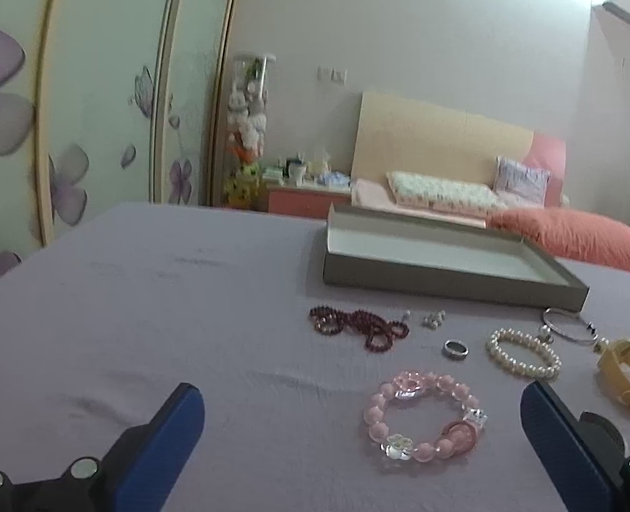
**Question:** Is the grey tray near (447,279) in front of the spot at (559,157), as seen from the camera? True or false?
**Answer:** True.

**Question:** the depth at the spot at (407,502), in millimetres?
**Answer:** Around 167 millimetres.

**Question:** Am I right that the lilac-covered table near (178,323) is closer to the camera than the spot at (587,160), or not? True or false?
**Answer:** True.

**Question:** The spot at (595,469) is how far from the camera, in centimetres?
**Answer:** Looks like 5.7 centimetres.

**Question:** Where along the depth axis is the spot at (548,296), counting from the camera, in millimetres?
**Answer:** I'd say 390 millimetres.

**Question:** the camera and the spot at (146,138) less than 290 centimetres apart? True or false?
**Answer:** True.

